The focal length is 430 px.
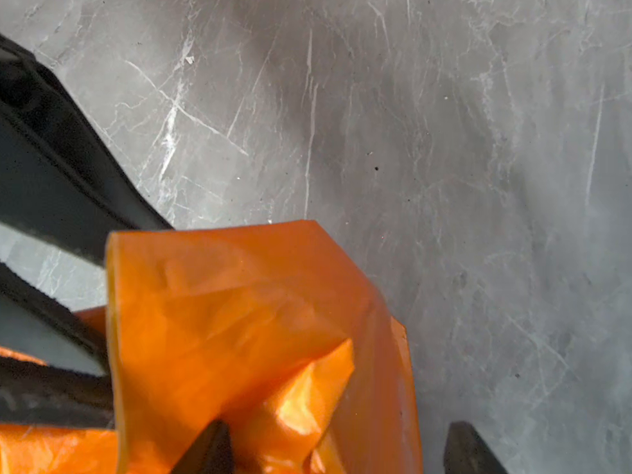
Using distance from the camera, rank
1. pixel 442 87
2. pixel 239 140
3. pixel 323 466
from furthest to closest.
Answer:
pixel 239 140
pixel 442 87
pixel 323 466

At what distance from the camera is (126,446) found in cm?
9.2

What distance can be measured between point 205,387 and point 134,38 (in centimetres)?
31.6

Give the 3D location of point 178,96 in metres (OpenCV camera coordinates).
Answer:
(-0.096, -0.093, 0.304)

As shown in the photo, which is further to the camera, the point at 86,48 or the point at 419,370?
the point at 86,48

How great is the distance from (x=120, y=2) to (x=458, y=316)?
34.1 cm

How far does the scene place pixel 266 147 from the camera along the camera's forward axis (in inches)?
10.70

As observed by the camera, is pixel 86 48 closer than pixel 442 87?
No

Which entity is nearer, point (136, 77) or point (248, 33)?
point (248, 33)

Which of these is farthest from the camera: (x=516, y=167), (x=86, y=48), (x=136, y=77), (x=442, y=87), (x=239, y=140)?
(x=86, y=48)

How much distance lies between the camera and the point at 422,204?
0.764 ft

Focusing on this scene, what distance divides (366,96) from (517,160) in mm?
95

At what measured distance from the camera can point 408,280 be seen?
0.226m

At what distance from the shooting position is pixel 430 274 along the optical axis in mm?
223

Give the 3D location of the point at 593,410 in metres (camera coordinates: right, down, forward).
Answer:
(0.122, 0.070, 0.189)

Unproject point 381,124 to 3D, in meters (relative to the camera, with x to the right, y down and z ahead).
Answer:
(0.039, -0.063, 0.251)

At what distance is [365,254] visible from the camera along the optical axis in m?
0.236

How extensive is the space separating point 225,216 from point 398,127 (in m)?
0.117

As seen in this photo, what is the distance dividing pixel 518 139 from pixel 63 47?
0.354 m

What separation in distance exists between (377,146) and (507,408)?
0.465ft

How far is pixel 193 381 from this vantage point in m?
0.092

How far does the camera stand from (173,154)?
0.293m

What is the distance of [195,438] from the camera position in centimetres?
9.4
